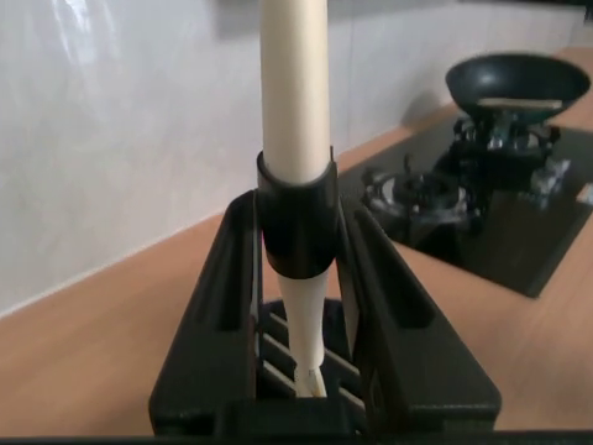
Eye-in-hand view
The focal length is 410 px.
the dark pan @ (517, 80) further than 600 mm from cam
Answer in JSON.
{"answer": true}
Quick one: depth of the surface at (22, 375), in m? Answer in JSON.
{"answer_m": 0.399}
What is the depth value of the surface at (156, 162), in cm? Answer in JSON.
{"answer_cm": 59.7}
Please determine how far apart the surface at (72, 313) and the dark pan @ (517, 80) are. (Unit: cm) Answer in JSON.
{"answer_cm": 103.4}
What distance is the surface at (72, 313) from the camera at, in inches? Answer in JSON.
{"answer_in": 18.9}
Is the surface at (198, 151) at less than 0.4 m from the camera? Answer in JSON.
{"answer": false}
